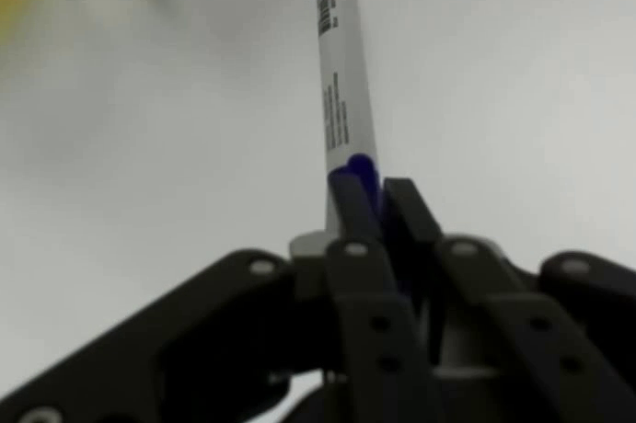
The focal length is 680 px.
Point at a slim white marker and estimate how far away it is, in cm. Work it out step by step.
Pixel: (344, 68)
Opposite edges: (322, 84), (366, 80)
Apparent span = √((366 - 322)² + (84 - 80)²) = 44 px
Physical span ≈ 1.4 cm
Distance from the camera = focal length × physical span / apparent span = 680 × 1.4 / 44 = 21.6 cm
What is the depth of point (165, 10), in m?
0.286
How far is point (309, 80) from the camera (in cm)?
30.4
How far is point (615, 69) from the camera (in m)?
0.304
